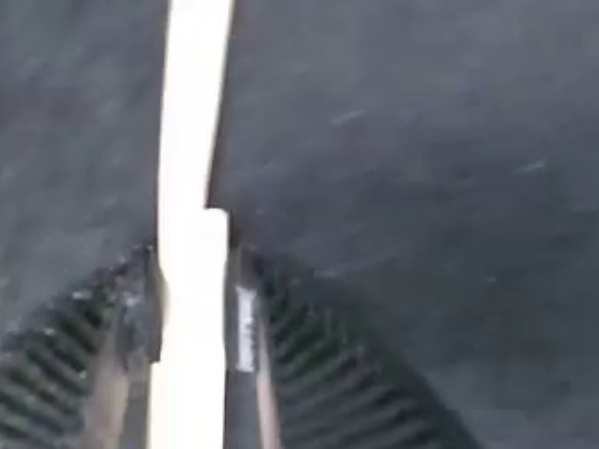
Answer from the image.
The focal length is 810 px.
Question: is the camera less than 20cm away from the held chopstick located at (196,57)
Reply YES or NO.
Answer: YES

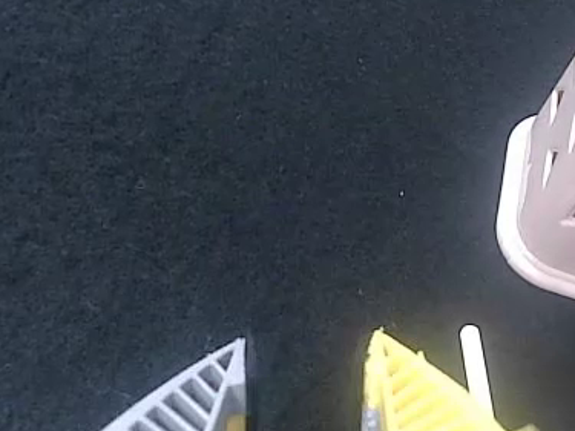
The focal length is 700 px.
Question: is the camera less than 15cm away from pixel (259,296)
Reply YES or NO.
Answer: NO

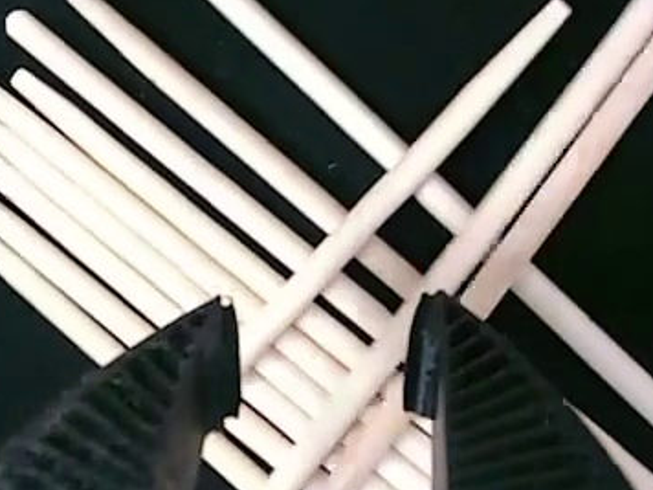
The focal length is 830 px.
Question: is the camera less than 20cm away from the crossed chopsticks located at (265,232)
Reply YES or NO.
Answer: YES

